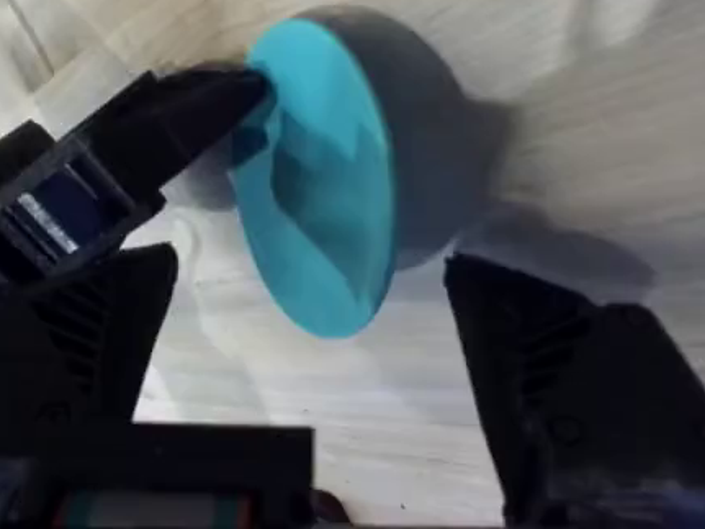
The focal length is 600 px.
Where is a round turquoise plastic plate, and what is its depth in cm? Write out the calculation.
Location: (313, 177)
Opposite edges: (314, 22), (314, 333)
Size in the image = 333 − 22 = 311 px
Actual size ≈ 11.4 cm
Depth = focal length × actual size ÷ size in the image = 600 × 11.4 ÷ 311 = 22.0 cm
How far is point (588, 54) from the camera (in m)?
0.165
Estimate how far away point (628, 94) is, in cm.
16.4
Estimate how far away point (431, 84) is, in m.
0.197
